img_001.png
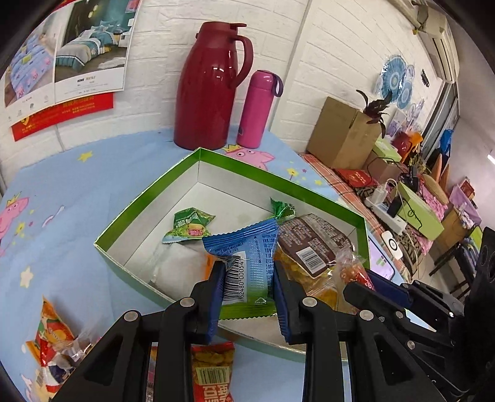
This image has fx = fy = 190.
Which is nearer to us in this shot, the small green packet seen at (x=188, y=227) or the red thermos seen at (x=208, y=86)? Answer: It's the small green packet.
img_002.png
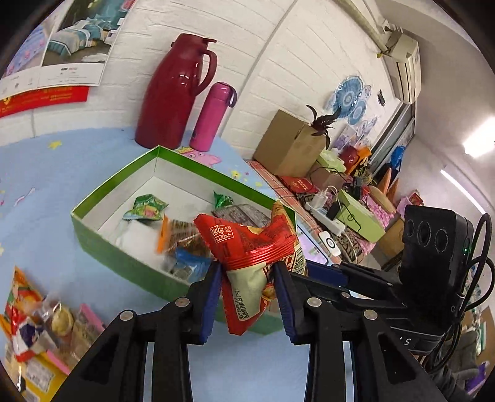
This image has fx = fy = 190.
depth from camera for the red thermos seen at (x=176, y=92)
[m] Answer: It's roughly 0.34 metres from the lens.
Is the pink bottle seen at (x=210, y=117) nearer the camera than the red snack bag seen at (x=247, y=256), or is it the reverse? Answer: The red snack bag is closer to the camera.
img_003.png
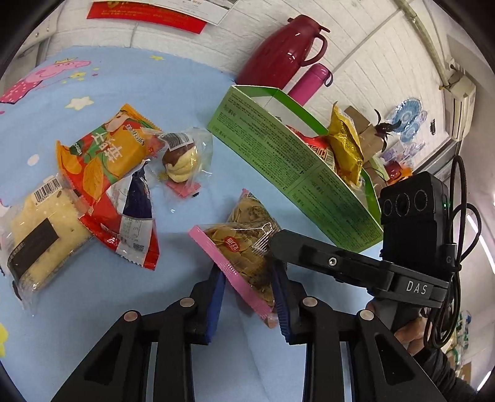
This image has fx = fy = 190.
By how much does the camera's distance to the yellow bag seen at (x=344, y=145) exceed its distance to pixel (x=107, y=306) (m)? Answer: Around 0.13 metres deeper.
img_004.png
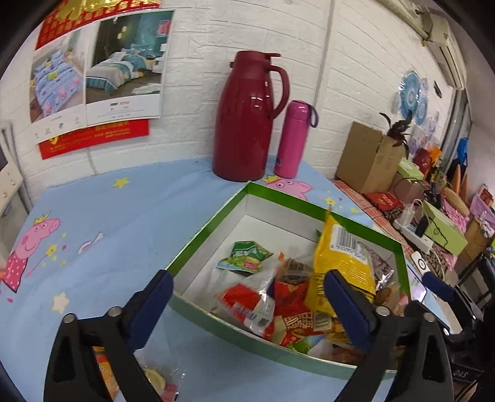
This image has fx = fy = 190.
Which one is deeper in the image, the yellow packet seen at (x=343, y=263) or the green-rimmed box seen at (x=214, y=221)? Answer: The green-rimmed box lies farther out.
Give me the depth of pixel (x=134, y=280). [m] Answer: Around 0.21 metres.
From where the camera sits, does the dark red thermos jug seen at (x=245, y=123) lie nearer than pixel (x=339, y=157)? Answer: Yes
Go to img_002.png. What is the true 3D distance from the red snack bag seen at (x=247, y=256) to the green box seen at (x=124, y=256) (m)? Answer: My estimate is 0.13 metres.
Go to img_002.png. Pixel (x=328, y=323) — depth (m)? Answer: About 0.06 metres from the camera.
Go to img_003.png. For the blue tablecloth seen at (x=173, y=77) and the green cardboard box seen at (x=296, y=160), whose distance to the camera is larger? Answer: The blue tablecloth is the farther one.
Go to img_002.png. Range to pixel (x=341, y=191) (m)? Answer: 0.82 metres or so.
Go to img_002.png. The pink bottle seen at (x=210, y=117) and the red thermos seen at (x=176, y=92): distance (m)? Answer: That's roughly 0.12 metres.
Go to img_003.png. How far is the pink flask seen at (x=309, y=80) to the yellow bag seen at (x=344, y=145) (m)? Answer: ~0.38 metres
